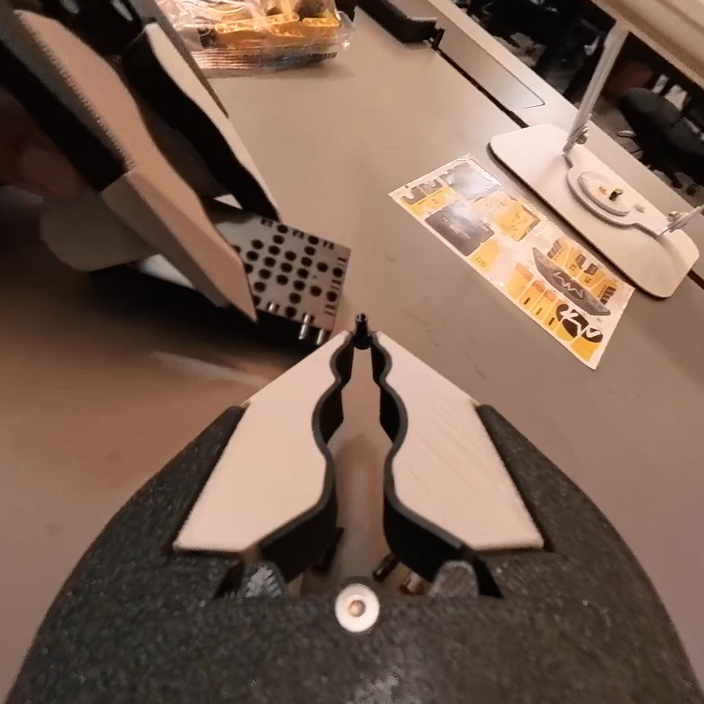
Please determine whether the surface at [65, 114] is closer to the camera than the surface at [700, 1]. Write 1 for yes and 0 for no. 1
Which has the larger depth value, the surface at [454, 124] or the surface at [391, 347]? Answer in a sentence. Of the surface at [454, 124] and the surface at [391, 347], the more remote from the camera is the surface at [454, 124].
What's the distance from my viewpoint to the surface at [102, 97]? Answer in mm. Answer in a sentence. In this image, the depth of the surface at [102, 97] is roughly 118 mm.
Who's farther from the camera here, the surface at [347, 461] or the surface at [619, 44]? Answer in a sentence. Of the surface at [347, 461] and the surface at [619, 44], the more distant from the viewpoint is the surface at [619, 44].
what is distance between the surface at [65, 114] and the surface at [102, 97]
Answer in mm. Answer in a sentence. Measured in 3D, the distance from the surface at [65, 114] to the surface at [102, 97] is 17 mm.
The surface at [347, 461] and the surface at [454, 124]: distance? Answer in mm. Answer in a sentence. Between the surface at [347, 461] and the surface at [454, 124], the distance is 359 mm.
